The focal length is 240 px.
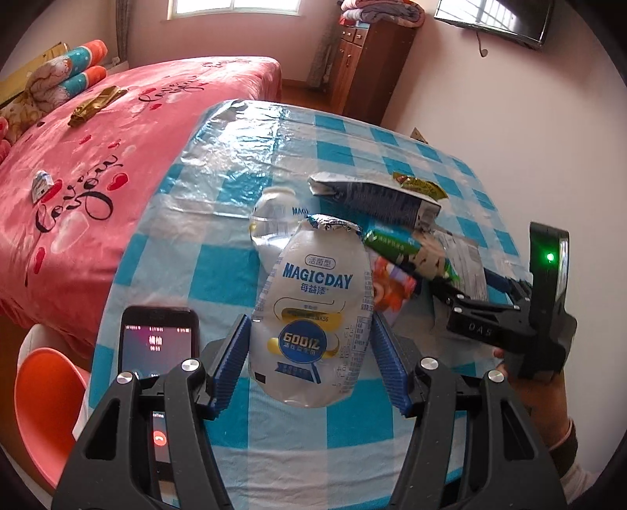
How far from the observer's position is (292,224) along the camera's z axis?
0.22 meters

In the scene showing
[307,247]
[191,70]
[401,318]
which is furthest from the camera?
[191,70]

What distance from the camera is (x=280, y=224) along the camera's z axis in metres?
0.21

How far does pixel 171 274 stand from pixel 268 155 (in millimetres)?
200

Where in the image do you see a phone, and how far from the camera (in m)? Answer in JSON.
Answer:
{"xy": [157, 345], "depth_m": 0.141}

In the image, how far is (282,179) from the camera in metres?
0.28

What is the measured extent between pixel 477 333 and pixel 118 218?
1.662 feet

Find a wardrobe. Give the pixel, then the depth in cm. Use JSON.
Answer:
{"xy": [368, 63], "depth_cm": 113.8}

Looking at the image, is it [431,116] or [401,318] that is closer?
[401,318]

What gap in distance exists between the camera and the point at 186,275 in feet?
0.60

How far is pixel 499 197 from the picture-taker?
604mm

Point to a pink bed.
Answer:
[118,118]

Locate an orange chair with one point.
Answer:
(43, 412)

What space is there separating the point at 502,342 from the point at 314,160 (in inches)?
12.04

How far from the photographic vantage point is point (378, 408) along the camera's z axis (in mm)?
158

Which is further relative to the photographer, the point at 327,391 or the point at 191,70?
the point at 191,70

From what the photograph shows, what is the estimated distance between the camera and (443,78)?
802 millimetres

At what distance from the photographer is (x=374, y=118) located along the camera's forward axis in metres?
1.50

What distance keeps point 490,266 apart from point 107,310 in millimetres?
466

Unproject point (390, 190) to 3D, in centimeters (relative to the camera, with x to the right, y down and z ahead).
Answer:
(7.8, -6.4, 21.7)

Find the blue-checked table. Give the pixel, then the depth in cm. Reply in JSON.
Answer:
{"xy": [220, 275], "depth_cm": 19.3}

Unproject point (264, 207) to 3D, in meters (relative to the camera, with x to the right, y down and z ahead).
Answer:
(-0.043, -0.045, 0.218)

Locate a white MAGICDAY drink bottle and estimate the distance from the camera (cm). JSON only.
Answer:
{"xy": [314, 298], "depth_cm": 10.6}
